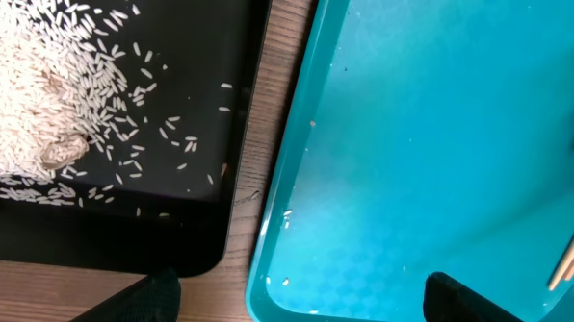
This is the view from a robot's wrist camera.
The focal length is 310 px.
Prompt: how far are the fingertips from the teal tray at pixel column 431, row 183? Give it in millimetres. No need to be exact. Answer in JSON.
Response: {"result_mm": 154}

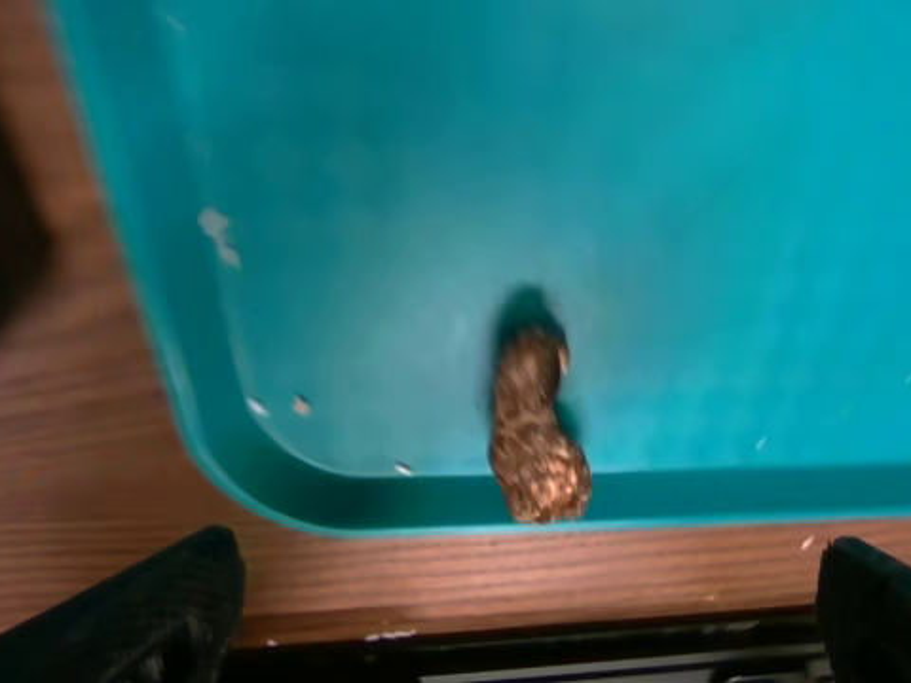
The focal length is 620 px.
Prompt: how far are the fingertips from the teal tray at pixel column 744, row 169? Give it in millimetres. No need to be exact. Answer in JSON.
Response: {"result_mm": 125}

